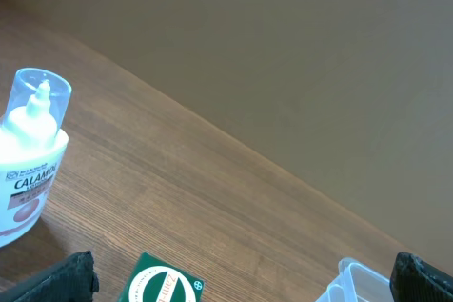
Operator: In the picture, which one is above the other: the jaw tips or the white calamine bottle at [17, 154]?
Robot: The white calamine bottle at [17, 154]
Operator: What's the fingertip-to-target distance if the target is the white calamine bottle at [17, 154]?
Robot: About 168 millimeters
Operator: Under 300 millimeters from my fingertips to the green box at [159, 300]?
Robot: Yes
